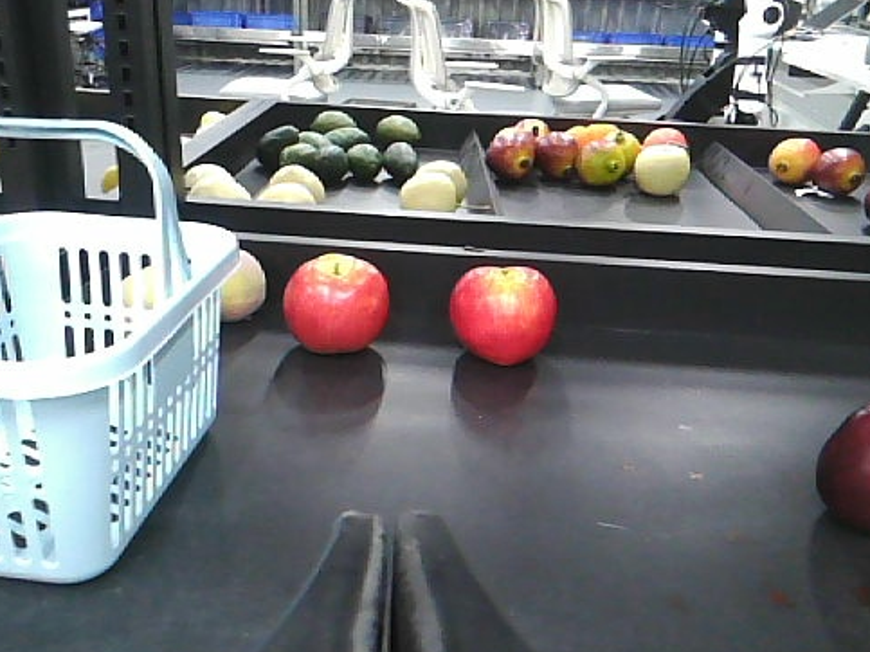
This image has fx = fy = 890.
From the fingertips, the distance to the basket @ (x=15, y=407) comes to 15.3 in.
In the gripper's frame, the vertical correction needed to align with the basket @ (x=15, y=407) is 4.6 in down.
